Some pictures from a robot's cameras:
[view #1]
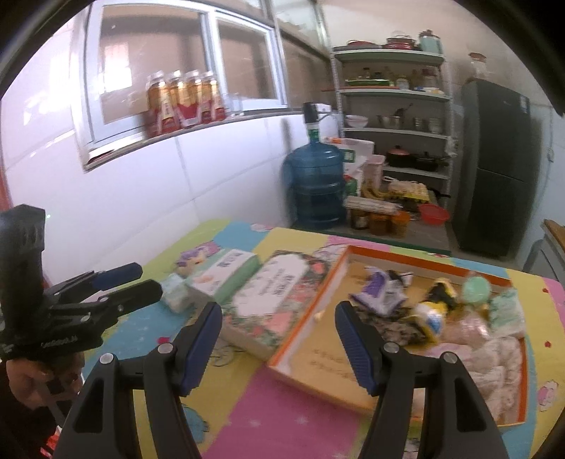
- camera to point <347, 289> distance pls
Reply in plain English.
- 11.7 inches.
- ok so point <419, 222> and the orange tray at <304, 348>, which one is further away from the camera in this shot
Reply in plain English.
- Point <419, 222> is farther.
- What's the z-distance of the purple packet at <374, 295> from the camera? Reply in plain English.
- Close to 8.8 inches.
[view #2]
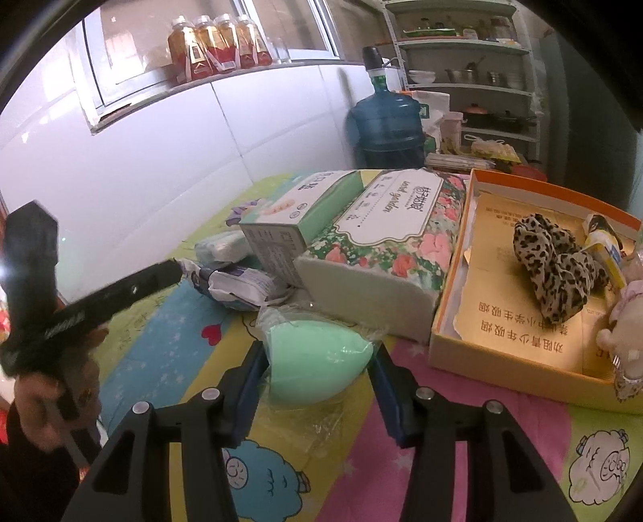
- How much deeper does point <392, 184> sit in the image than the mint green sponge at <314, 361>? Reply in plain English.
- Depth difference is 3.1 inches.
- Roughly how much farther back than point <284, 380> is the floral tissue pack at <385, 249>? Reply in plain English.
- The floral tissue pack at <385, 249> sits 1.2 inches further back.
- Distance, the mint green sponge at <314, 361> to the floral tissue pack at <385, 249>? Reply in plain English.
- I'd say 2.6 inches.
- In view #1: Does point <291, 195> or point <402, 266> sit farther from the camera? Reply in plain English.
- Looks like point <291, 195>.
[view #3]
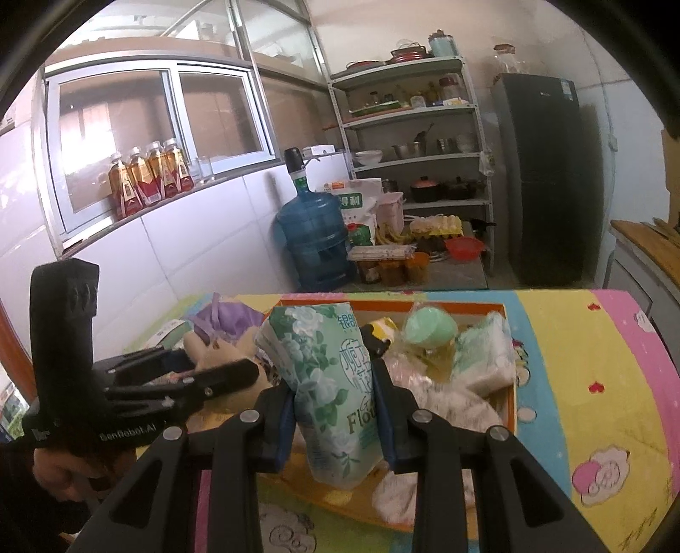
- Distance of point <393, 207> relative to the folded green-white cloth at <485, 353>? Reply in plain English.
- Approximately 50.4 inches.
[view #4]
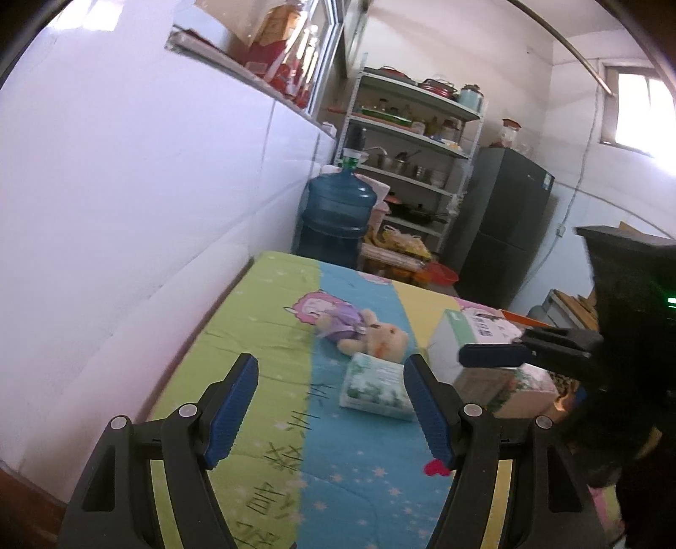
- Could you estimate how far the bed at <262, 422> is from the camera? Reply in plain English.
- 7.3 inches.
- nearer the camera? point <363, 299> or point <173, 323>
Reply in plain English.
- Going with point <173, 323>.
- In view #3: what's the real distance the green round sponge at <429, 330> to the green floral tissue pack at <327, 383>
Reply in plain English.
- My estimate is 6.6 inches.
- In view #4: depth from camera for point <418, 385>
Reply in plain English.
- 3.8 inches, roughly.
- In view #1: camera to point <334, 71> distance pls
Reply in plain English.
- 52.4 inches from the camera.
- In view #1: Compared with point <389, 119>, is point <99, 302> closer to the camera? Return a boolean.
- true
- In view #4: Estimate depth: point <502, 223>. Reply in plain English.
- Depth: 67.3 inches.
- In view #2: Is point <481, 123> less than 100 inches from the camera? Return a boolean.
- true
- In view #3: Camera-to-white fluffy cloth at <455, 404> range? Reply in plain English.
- Roughly 5.8 inches.
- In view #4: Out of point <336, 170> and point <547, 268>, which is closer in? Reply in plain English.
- Closer: point <336, 170>
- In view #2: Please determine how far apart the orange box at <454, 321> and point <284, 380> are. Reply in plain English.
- 4.2 inches
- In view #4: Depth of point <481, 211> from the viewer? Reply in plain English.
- 68.4 inches from the camera.
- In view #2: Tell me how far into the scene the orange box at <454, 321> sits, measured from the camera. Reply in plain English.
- Looks like 5.3 inches.
